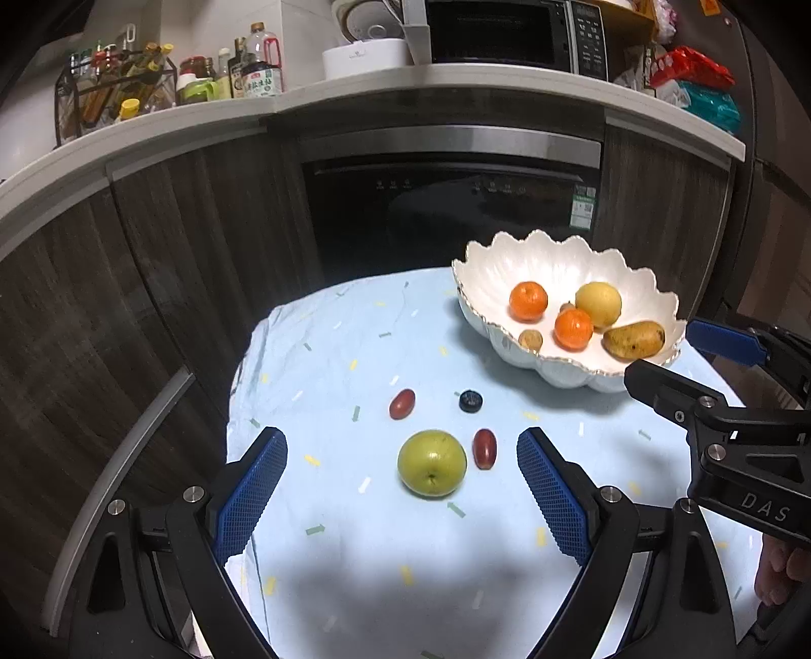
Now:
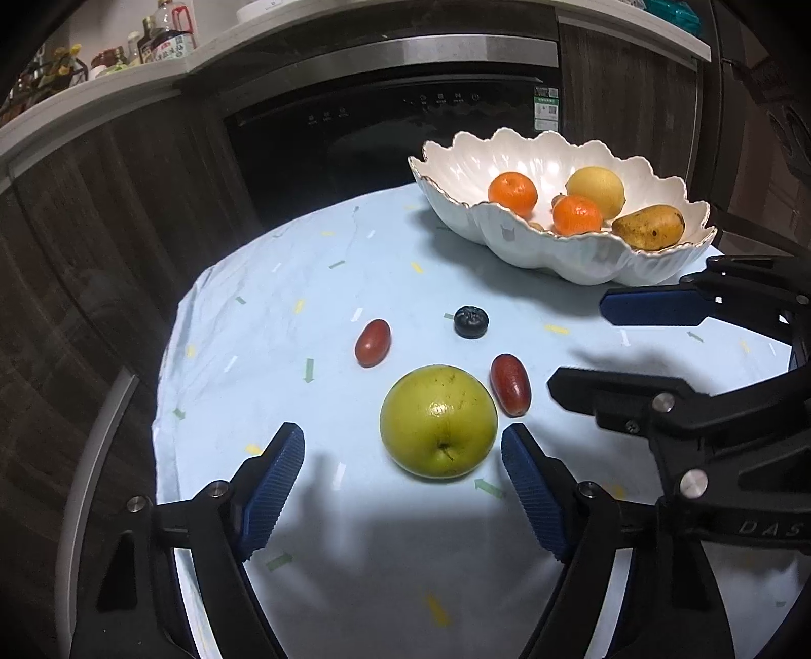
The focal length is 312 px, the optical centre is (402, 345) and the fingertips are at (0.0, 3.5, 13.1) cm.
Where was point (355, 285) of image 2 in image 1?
[395, 357]
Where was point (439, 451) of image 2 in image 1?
[428, 479]
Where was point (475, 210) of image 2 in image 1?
[486, 325]
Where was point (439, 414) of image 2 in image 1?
[431, 458]
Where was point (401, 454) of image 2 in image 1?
[406, 477]
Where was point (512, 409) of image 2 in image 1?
[481, 464]
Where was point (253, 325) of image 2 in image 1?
[316, 371]
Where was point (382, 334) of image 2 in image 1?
[409, 399]
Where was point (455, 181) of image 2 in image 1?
[489, 279]
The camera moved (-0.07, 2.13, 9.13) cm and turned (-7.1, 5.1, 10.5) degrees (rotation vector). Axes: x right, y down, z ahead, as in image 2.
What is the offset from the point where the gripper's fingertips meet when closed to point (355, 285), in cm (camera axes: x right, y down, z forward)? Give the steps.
In image 1: (395, 357)
Lens distortion: small
With the camera's turn undone = (395, 357) rotated by (7.1, -5.1, -10.5) degrees = (366, 322)
Shift in y = 322 − 285 = 37 px
Pixels from centre = 322 − 345 = -23 px
Depth = (focal length × move down − pixels from centre × move ahead) / shift = (312 × 2.13 − (-23) × 9.13) / 37 = (664.56 − (-209.99)) / 37 = 874.55 / 37 = 23.6 cm
Right of the camera ≈ -3.6 cm
Down from the camera ≈ -4.7 cm
From the fingertips = (right, down, depth) − fingertips = (-3.6, -4.7, 23.6) − (0.0, 3.5, 13.1) = (-3.6, -8.2, 10.5) cm
Between the fingers? no
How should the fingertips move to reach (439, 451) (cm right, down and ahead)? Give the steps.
In image 1: (428, 479)
Lens distortion: too large to triangulate
Estimated depth ≈ 11.1 cm
Right of the camera ≈ 1.4 cm
Down from the camera ≈ 4.0 cm
From the fingertips = (right, down, depth) − fingertips = (1.4, 4.0, 11.1) − (0.0, 3.5, 13.1) = (1.4, 0.5, -2.0) cm
Between the fingers? yes
